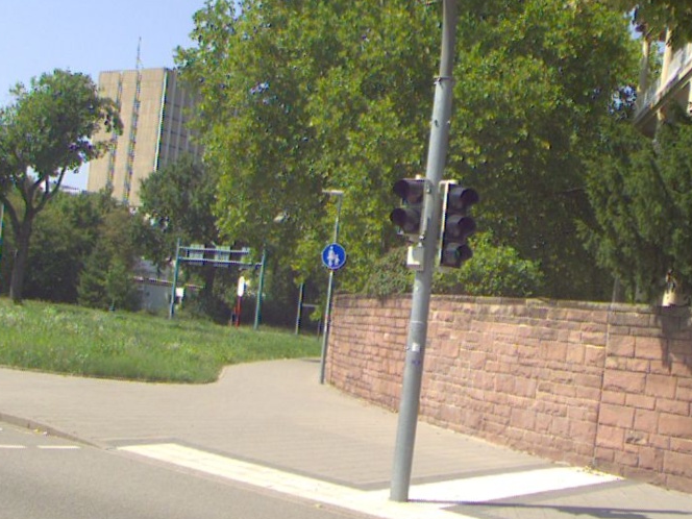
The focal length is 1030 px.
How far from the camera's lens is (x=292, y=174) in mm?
35013

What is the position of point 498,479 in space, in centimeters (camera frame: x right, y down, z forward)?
(188, 260, 1239)

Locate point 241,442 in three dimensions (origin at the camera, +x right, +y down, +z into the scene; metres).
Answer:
(-1.35, 2.29, 13.23)

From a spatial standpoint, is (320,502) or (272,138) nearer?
(320,502)

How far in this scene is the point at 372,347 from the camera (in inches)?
846

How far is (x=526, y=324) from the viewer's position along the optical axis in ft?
52.6

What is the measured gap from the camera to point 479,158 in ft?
91.6

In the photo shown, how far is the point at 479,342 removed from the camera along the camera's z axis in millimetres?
17150

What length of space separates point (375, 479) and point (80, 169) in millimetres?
40061

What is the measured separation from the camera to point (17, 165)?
156 feet

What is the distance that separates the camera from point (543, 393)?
15.5 metres

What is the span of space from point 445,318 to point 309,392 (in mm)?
4982

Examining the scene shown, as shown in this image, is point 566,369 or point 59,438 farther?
point 566,369

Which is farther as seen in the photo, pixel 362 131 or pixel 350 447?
pixel 362 131

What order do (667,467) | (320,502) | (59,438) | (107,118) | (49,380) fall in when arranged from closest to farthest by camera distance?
(320,502), (59,438), (667,467), (49,380), (107,118)

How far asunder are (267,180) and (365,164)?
6039 millimetres

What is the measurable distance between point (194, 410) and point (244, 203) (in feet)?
58.4

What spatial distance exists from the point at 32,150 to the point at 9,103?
3.78 metres

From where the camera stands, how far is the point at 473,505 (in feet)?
34.2

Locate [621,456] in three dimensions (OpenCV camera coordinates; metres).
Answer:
(3.82, 2.63, 13.90)

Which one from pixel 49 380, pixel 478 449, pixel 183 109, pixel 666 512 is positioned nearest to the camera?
pixel 666 512

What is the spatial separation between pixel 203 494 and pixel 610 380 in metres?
7.01

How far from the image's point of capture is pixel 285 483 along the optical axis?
34.9ft
